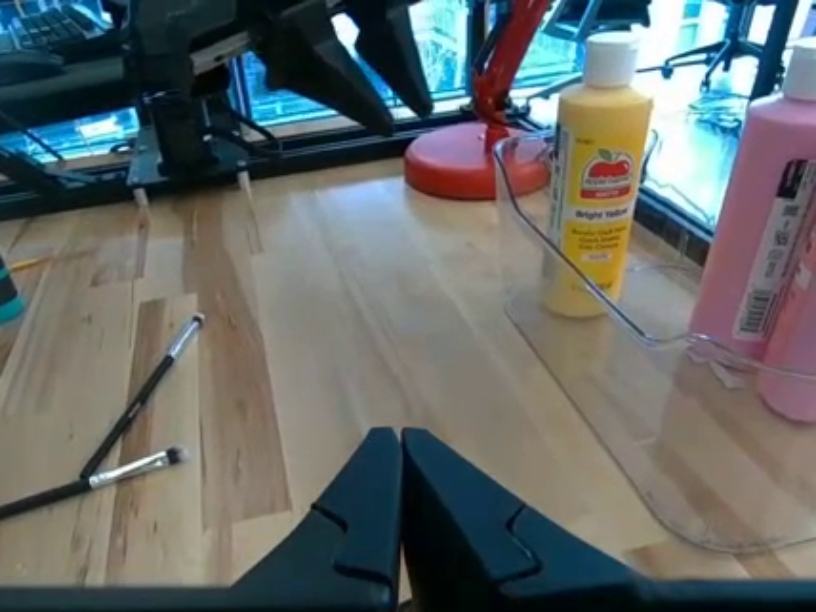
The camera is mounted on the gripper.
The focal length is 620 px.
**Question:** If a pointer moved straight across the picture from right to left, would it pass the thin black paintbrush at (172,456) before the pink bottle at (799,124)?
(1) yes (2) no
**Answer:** (2) no

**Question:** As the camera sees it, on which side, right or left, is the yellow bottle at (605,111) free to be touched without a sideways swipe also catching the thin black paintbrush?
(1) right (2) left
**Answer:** (1) right

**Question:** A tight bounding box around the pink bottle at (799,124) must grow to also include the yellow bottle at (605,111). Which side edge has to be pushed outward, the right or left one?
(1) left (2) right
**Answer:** (1) left

